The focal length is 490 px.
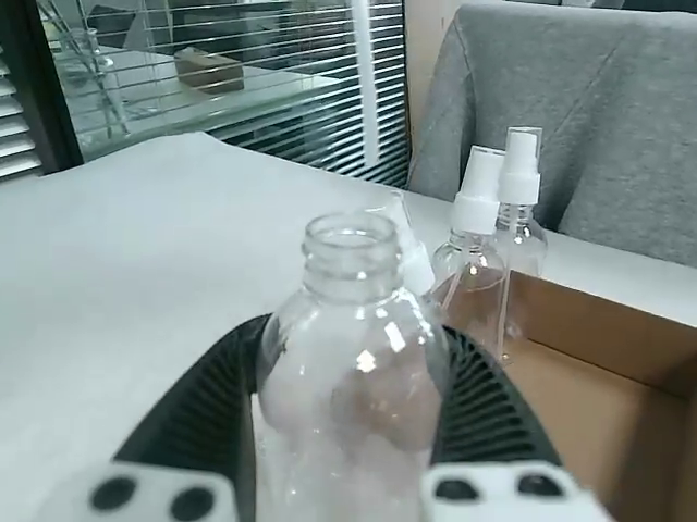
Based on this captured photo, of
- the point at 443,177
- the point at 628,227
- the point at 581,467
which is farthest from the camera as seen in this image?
the point at 443,177

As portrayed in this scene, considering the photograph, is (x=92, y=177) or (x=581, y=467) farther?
(x=92, y=177)

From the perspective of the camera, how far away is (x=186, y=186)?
24.17 inches

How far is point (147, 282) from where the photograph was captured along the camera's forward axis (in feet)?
1.40

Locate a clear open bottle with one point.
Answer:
[351,375]

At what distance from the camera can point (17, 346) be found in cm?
35.6

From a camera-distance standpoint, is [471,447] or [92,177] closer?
[471,447]

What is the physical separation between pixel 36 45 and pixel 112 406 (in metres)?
0.48

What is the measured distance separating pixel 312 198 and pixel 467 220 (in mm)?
354

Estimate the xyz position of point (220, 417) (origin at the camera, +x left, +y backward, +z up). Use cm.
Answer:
(2.6, -9.3, -2.9)

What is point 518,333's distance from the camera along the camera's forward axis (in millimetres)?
330

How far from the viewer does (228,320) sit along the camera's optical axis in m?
0.38

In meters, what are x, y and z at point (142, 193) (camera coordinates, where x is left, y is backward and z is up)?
(0.264, -0.598, 0.083)

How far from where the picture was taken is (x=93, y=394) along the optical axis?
31.5 centimetres

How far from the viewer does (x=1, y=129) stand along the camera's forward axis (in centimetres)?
57.8

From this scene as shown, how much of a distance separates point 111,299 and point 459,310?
0.29 metres

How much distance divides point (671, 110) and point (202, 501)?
1.374ft

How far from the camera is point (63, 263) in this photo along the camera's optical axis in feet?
1.49
